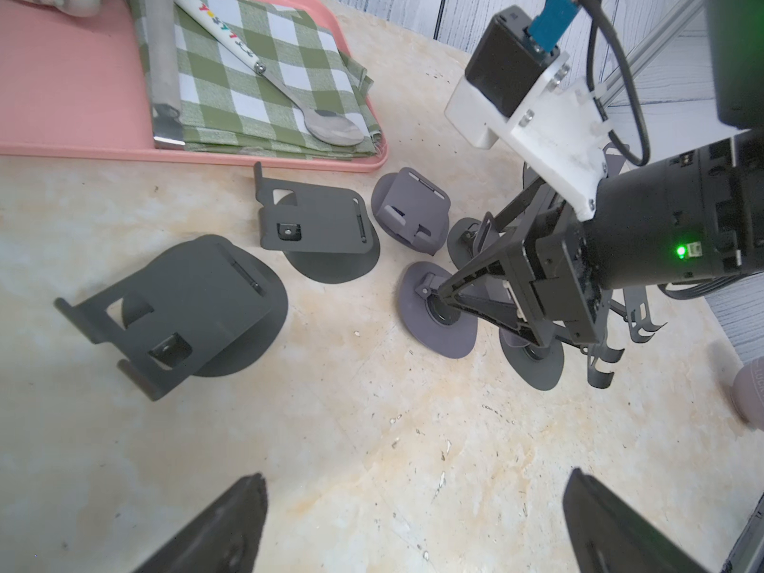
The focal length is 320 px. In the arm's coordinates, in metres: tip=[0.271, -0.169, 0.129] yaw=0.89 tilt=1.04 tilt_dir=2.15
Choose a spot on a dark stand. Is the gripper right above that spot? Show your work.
Dark stand: at (197, 297)
Where the gripper would land: (315, 488)
Gap right in the picture ≈ -0.083 m
Gap up in the picture ≈ 0.090 m
Picture right, in the arm's axes = (cos(yaw), sin(yaw)) = (cos(0.89), sin(0.89)) = (0.629, 0.777)
Picture up, in the arm's axes = (-sin(yaw), cos(yaw)) = (-0.777, 0.629)
Move = gap right × picture right + gap up × picture up = -0.083 × (0.629, 0.777) + 0.090 × (-0.777, 0.629) = (-0.122, -0.008) m
Goal = tip + move = (0.271, -0.169) + (-0.122, -0.008) = (0.149, -0.177) m
Length of the move = √((-0.122)² + (-0.008)²) = 0.122 m
Lined up (within 0.02 m)? 0.122 ≥ 0.02, so no
